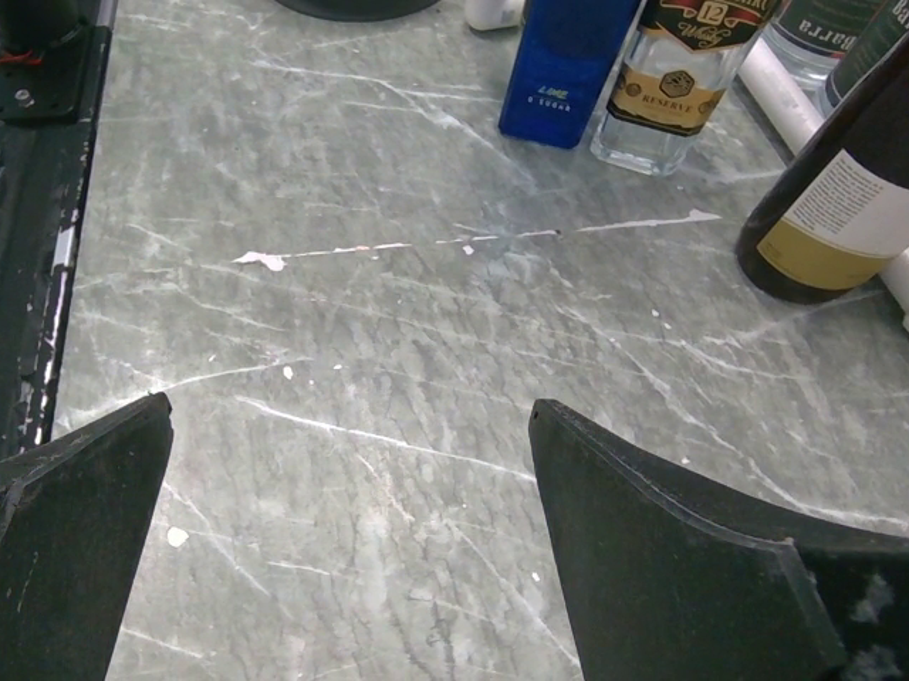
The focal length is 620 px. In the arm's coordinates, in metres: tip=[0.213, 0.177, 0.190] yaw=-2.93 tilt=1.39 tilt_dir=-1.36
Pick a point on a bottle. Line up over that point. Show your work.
Bottle: at (692, 43)
Spot straight below the gripper: (358, 557)
Gap right in the picture ~ 0.188 m
Gap up in the picture ~ 0.260 m
Picture right, in the arm's axes = (cos(yaw), sin(yaw)) = (cos(-2.93), sin(-2.93)) = (-0.978, -0.210)
Picture up, in the arm's axes = (-sin(yaw), cos(yaw)) = (0.210, -0.978)
Move = gap right * picture right + gap up * picture up = 0.188 * (-0.978, -0.210) + 0.260 * (0.210, -0.978) = (-0.129, -0.294) m
Target = tip + move = (0.213, 0.177) + (-0.129, -0.294) = (0.084, -0.117) m
Distance to move = sqrt((-0.129)**2 + (-0.294)**2) = 0.321 m
Lined up before the move (within 0.02 m)? 0.321 >= 0.02, so no
